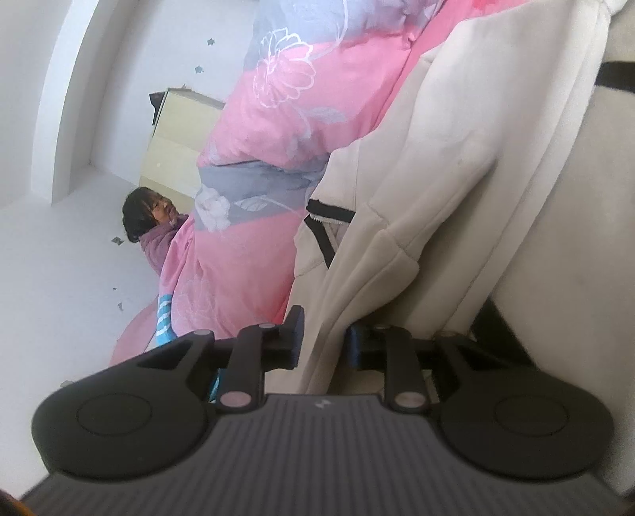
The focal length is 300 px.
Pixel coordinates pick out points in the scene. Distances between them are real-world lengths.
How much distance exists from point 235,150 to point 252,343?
400 mm

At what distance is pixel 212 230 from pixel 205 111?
73.86 inches

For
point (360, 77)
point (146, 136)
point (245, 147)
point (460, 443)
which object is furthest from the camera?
point (146, 136)

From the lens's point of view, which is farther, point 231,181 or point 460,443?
point 231,181

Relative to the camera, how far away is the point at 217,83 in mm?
2186

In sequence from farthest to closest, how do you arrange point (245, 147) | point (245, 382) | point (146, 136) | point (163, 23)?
point (146, 136)
point (163, 23)
point (245, 147)
point (245, 382)

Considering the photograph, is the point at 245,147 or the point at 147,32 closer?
the point at 245,147

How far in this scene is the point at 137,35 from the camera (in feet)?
5.983

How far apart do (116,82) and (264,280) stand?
3019 mm

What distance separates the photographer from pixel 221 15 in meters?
1.837

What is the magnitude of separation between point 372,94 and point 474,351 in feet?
1.260

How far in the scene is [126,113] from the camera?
2260 mm

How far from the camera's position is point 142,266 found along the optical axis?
6.296 ft

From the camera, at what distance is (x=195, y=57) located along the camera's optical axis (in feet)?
6.723

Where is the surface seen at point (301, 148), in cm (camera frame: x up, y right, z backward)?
(14.7, -3.4, -41.7)

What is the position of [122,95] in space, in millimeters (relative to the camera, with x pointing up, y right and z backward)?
(1508, -1992, -2145)

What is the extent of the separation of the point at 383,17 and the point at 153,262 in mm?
1113

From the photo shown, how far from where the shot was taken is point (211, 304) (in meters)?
0.500

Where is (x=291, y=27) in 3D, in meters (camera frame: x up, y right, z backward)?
(0.280, -0.042, -0.299)

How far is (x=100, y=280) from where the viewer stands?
1609mm

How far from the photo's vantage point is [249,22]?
188.5 cm

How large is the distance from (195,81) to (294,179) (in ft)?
7.982

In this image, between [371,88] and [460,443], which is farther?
[371,88]
